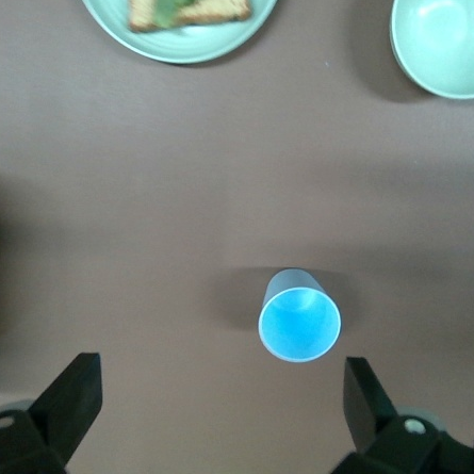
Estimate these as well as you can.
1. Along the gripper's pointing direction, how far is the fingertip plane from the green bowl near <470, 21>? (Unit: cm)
24.7 centimetres
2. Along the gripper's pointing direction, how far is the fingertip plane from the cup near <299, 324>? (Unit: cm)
28.1 centimetres
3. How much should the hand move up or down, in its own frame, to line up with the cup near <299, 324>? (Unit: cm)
7.3 centimetres down
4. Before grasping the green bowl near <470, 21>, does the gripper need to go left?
no
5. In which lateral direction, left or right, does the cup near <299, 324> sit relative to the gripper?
right
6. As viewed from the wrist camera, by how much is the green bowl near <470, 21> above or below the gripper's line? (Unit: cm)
23.3 centimetres up
